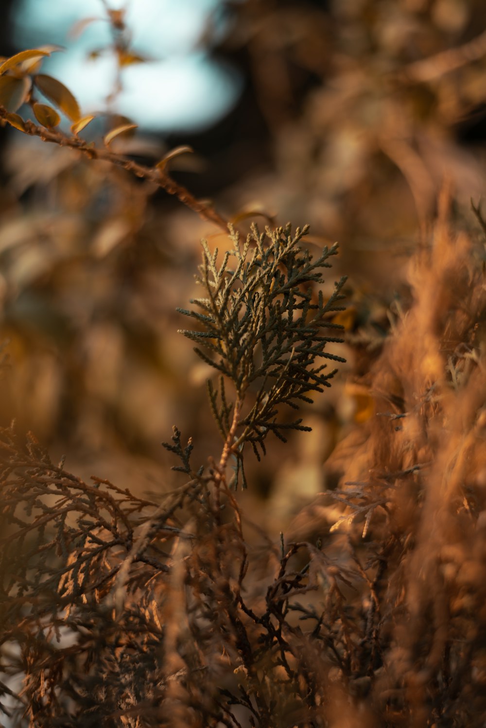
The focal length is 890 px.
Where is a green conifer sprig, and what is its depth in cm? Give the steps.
Position in the image: (265, 328)
Opposite edges: (258, 455), (269, 230)
Size in pixels = √((269 − 258)² + (455 − 230)²) = 225 px
Physical size ≈ 7.8 cm
Distance from the camera = focal length × physical size ÷ size in pixels = 890 × 7.8 ÷ 225 = 30.9 cm
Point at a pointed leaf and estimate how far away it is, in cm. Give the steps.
Position in the image: (58, 95)
Opposite edges: (38, 74), (80, 117)
Size in pixels = √((80 − 38)² + (117 − 74)²) = 60 px
Physical size ≈ 2.5 cm
Distance from the camera = focal length × physical size ÷ size in pixels = 890 × 2.5 ÷ 60 = 37.1 cm
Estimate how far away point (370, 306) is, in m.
0.416
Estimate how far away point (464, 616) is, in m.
0.290
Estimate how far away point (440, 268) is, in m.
0.366
